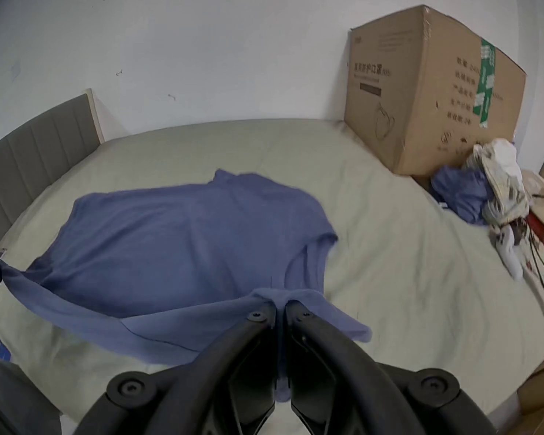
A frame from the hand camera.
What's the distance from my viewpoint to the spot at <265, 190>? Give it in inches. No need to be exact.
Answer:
17 inches.
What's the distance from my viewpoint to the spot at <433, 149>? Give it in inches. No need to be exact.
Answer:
18 inches.
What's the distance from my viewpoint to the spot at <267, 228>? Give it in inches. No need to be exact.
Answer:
14 inches.
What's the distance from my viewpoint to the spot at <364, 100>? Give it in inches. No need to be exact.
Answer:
27 inches.
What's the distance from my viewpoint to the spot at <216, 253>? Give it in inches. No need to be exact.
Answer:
13 inches.
